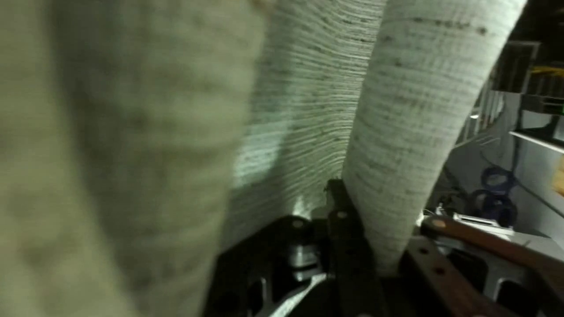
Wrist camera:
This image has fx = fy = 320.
Camera distance of the spot at (444, 299)?
7.6 centimeters.
How far away does the spot at (354, 293) sit from the point where this was shot?
7.8 centimeters.
If I'm looking through this camera, how far away is the spot at (314, 261)?
12.3 centimeters.
Q: distance between the spot at (509, 246) and the spot at (314, 261)?
6.6 centimeters.
